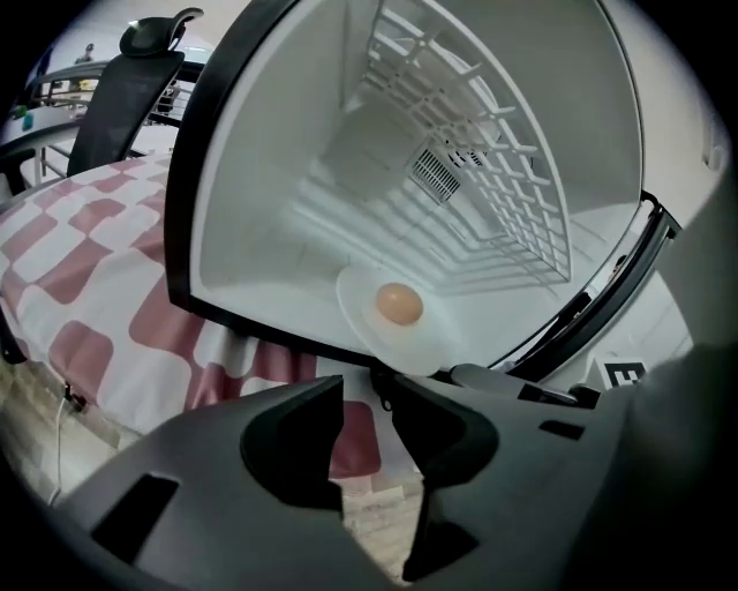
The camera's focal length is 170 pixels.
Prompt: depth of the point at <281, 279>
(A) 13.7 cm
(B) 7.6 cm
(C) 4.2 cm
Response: (A)

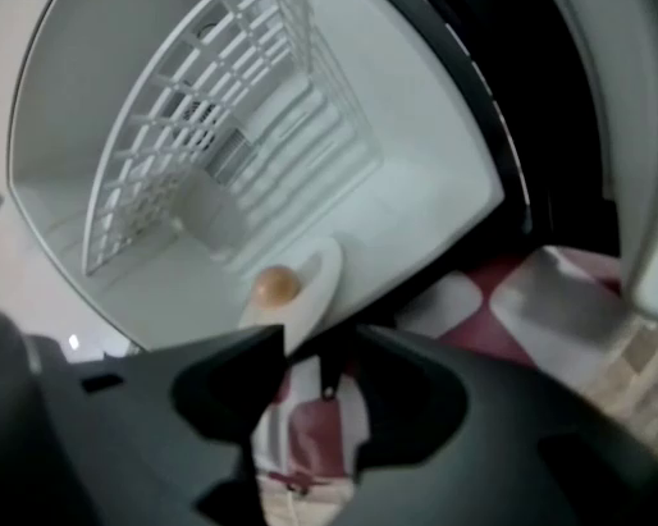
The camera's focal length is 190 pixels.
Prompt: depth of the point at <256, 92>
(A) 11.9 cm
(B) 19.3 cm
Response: (B)

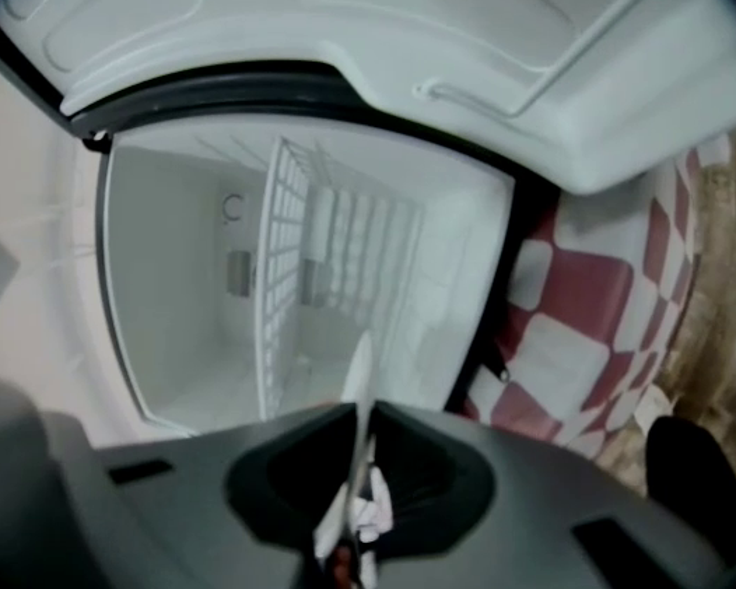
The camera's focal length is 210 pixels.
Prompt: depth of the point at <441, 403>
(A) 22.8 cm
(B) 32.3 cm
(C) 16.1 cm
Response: (A)

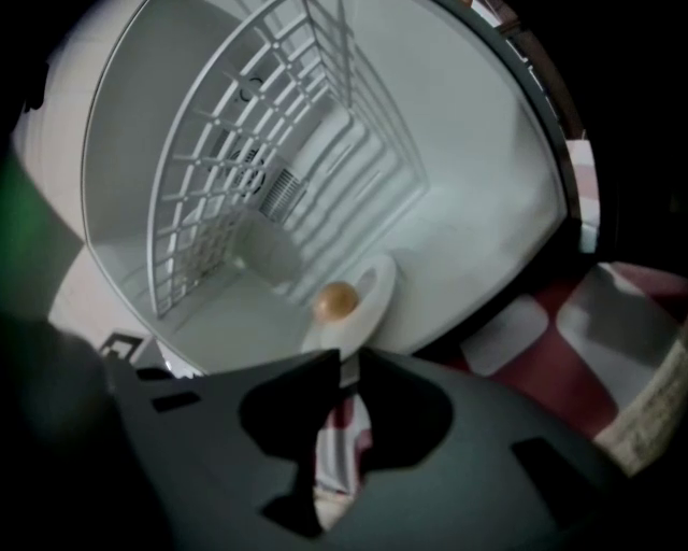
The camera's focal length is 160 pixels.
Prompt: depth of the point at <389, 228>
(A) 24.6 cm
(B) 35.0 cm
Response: (A)

